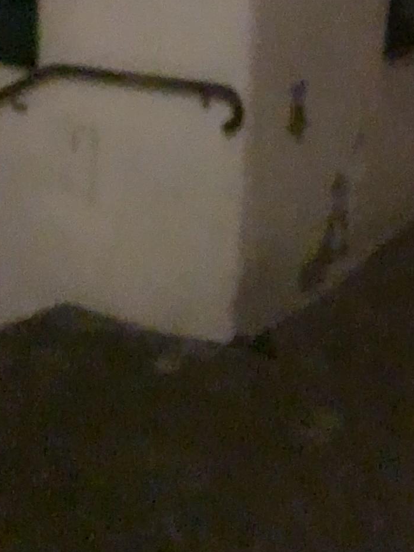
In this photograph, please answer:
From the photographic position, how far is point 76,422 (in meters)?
2.77

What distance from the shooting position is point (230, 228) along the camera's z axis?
302cm

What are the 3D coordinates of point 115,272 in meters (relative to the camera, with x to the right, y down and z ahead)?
(-0.32, -0.01, 3.37)

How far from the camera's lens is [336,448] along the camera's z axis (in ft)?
8.69

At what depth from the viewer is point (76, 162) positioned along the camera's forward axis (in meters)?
3.35

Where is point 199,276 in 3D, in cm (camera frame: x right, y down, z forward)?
(-2, 0, 313)

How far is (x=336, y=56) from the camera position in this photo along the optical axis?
3.23 m

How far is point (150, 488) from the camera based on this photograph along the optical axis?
2.46 metres

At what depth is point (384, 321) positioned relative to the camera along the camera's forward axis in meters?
3.46

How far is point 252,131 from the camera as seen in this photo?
9.65ft

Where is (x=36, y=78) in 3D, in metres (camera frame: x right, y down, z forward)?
(-0.60, -0.70, 3.36)

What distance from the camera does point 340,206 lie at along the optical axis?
3557 mm
